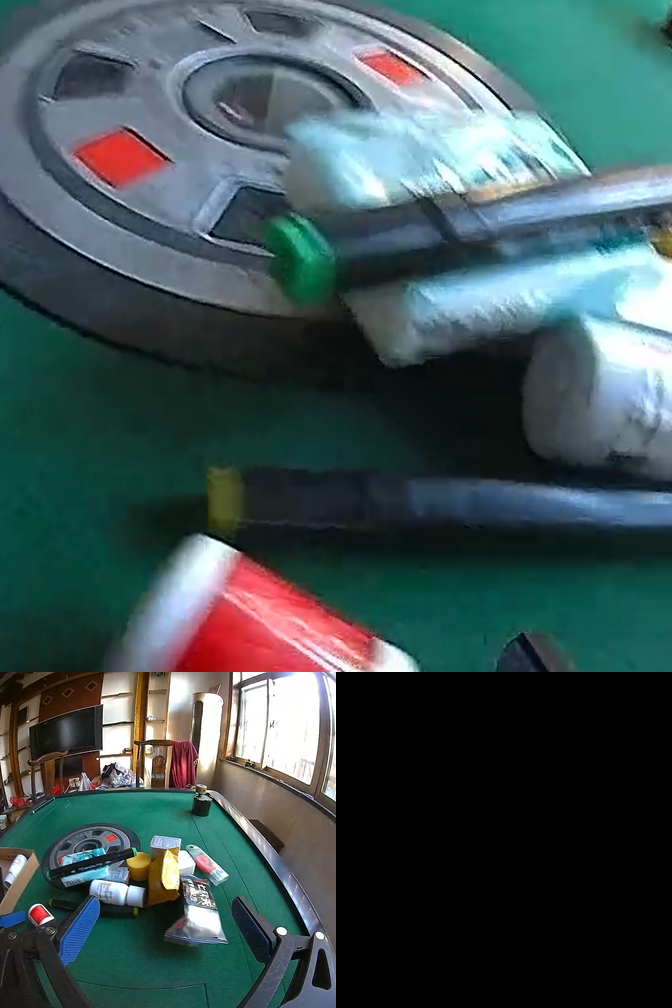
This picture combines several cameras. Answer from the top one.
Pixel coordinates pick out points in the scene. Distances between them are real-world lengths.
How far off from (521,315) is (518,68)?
210mm

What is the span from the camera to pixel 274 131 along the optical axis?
0.225m

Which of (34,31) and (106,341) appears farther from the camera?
(34,31)

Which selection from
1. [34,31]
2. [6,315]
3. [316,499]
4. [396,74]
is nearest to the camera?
[316,499]

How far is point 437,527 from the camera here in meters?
0.140

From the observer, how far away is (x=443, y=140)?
154 mm

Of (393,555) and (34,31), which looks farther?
(34,31)

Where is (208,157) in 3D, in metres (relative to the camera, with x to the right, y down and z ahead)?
(-0.035, -0.052, 0.209)

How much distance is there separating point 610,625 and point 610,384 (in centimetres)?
5.1

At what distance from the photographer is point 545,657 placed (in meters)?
0.097

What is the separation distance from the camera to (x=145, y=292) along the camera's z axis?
0.561ft

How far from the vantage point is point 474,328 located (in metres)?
0.137

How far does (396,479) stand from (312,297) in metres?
0.044

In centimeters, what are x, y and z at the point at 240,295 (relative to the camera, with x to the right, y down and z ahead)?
(-2.3, -1.0, 17.7)

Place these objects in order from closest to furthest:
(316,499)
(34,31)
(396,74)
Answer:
(316,499), (34,31), (396,74)

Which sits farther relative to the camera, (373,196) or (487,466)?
(487,466)

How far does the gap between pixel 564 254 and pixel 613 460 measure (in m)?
0.043

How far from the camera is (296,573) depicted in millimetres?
136

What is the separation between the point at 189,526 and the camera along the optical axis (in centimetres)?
13.7

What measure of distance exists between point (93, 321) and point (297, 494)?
0.064m

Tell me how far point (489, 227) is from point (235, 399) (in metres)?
0.065

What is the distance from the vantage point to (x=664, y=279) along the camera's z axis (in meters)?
0.177

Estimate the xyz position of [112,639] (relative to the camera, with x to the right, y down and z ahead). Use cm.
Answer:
(-3.8, 5.2, 11.8)
